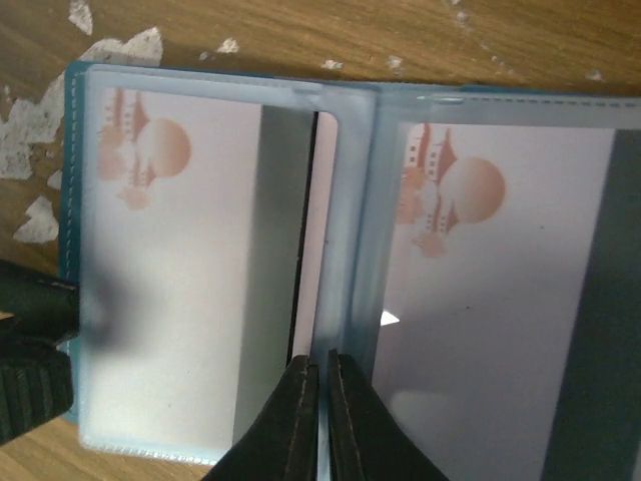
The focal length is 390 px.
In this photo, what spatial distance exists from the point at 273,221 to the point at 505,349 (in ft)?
0.195

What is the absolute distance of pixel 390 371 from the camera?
93 mm

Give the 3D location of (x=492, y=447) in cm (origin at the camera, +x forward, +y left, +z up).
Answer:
(9.0, -4.0, -4.8)

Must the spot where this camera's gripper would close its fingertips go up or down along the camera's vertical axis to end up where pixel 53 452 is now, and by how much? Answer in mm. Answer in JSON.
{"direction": "down", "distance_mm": 35}

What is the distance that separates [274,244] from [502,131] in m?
0.055

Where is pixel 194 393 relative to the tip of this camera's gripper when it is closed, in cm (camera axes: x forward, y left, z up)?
(0.0, 3.2, -0.4)

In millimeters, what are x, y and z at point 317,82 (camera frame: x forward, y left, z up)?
(94, 1, 38)

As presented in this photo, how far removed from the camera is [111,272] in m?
0.095

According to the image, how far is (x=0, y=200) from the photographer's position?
0.403ft

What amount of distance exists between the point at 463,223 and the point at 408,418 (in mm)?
48

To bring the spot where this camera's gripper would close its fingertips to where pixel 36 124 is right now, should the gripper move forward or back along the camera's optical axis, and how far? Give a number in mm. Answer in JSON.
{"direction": "forward", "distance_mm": 21}

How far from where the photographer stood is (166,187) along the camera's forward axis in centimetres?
9.1

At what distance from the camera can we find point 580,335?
84 mm

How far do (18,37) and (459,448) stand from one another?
0.167m

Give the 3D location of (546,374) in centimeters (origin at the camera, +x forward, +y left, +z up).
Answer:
(8.6, -5.0, -2.9)

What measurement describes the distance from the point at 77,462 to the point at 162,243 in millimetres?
87

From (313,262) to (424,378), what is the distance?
0.038m

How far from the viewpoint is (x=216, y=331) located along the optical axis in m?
0.094

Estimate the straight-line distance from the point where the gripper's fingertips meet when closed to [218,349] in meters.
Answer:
0.026

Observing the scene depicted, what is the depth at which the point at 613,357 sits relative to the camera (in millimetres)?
83

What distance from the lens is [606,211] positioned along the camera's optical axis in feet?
0.264

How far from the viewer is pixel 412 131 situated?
0.086m
